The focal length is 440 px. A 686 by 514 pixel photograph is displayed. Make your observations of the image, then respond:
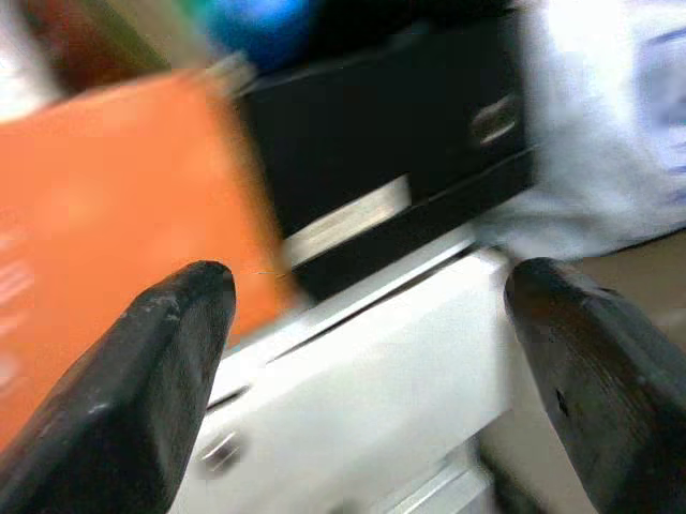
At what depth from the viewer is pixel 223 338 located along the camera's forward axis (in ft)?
0.312

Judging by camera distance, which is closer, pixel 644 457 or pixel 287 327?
pixel 644 457

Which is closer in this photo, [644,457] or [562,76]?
[644,457]

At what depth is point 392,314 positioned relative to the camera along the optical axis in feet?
0.992

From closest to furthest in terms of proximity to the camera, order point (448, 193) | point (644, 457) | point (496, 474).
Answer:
point (644, 457), point (448, 193), point (496, 474)

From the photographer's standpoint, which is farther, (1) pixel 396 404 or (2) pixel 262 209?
(1) pixel 396 404

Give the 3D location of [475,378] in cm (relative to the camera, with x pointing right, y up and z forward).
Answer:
(10.2, -9.6, 34.3)

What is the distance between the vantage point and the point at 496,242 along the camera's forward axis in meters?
0.350

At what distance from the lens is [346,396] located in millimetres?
293

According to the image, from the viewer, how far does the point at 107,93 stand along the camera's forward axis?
0.184 meters

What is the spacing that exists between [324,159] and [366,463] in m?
0.229

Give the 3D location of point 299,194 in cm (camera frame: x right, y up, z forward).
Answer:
(-2.5, 3.4, 23.7)

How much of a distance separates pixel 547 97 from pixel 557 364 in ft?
0.891

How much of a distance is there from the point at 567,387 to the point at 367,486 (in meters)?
0.307

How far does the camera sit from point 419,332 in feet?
0.998

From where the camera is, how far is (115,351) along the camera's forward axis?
0.198 feet

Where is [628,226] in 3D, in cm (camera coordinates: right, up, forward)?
(19.9, 2.2, 30.5)

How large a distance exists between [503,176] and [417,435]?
20.7cm

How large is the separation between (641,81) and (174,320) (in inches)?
13.37

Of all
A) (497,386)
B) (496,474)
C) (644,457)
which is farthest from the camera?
(496,474)

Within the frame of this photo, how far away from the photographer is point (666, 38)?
0.285 metres

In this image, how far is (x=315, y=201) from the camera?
0.243m

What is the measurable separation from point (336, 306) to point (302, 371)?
1.81 inches
